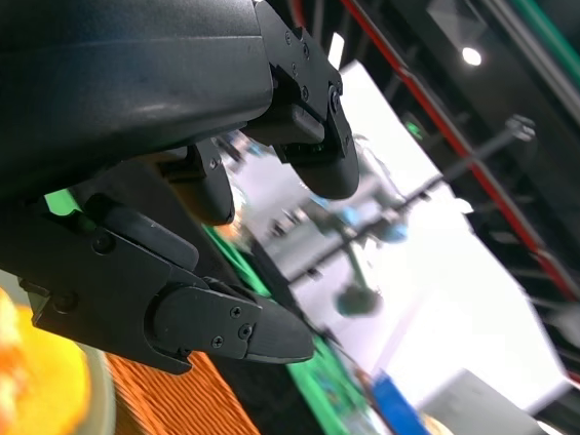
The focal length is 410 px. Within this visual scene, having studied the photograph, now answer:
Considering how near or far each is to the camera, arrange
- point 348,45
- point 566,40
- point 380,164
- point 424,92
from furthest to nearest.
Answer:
point 348,45 → point 424,92 → point 566,40 → point 380,164

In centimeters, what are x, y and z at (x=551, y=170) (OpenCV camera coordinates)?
(201.3, -35.9, 310.5)

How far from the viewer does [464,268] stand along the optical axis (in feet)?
6.47

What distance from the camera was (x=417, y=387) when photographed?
1.99 meters

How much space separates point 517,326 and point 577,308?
2.17 metres

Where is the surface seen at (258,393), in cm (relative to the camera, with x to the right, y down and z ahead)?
(-8.0, 44.3, 100.6)

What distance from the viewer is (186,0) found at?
0.06 meters

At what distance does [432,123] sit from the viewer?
12.878 ft

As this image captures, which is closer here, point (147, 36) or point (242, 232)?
point (147, 36)

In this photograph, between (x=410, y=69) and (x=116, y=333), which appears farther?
(x=410, y=69)

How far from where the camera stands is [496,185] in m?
3.60

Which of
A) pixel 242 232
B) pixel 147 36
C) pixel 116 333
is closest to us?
pixel 147 36

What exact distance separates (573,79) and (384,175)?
1559mm

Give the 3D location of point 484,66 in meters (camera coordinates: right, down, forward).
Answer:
(1.463, -1.141, 3.045)

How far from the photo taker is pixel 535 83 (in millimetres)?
2722

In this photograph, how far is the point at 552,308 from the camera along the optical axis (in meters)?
3.96

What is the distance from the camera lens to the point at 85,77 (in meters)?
0.05

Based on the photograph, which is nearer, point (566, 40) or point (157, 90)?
point (157, 90)

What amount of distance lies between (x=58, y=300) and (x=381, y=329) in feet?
6.64

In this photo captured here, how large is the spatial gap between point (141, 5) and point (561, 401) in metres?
5.75

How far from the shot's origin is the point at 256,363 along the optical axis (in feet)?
3.31

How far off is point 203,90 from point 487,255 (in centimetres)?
215.1

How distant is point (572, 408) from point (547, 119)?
11.375 feet
